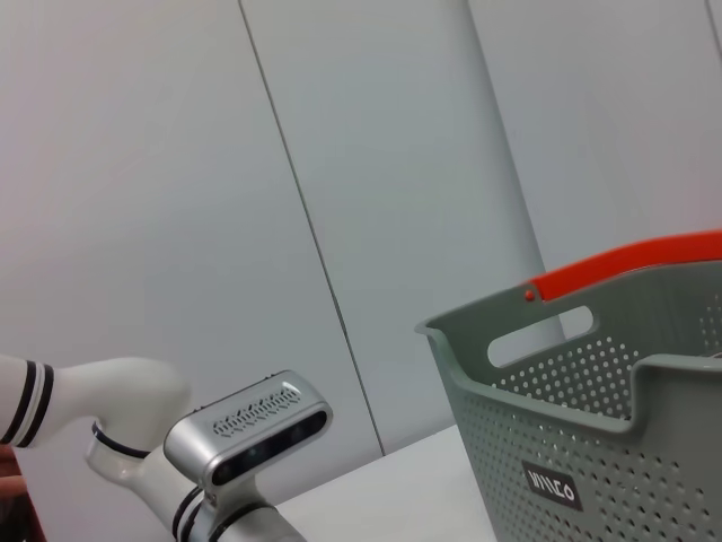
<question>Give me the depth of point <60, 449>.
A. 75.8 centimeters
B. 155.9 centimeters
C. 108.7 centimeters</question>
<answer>A</answer>
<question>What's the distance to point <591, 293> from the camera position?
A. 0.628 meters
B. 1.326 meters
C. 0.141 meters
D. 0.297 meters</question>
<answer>A</answer>
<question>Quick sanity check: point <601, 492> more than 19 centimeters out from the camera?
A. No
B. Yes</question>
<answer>B</answer>
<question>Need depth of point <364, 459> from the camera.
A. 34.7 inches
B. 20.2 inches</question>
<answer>A</answer>
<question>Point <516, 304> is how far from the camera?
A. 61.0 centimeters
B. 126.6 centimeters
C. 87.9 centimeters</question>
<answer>A</answer>
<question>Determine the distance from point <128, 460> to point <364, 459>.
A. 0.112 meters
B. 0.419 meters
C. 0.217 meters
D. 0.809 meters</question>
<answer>B</answer>
